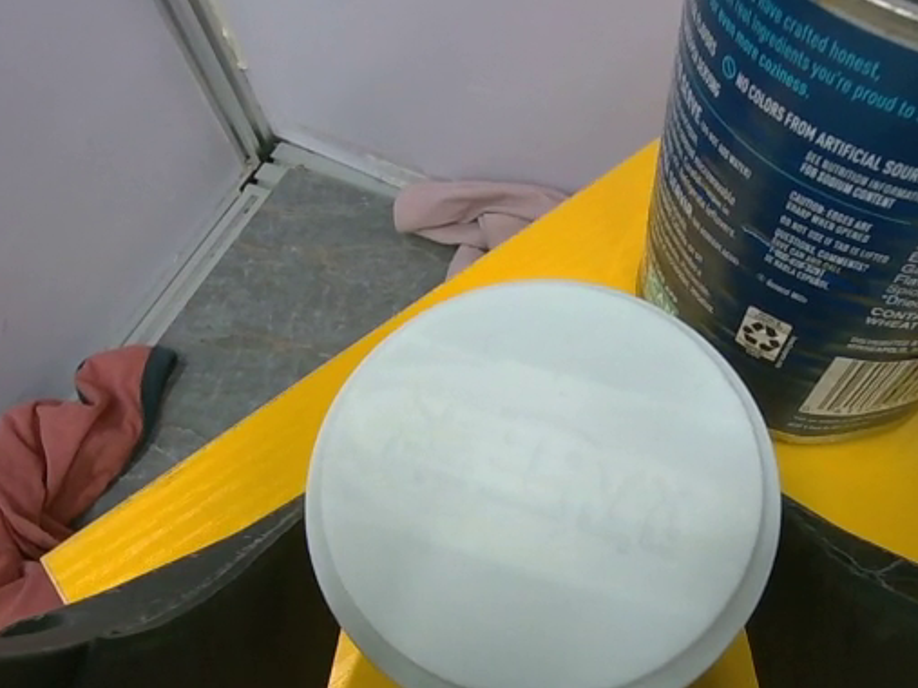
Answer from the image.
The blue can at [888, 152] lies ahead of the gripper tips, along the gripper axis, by 0.006m.
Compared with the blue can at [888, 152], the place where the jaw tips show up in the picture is lower.
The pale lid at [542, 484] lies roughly 0.055m from the fingertips.
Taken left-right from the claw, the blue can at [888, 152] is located 0.048m to the right.
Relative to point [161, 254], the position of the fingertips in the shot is lower.
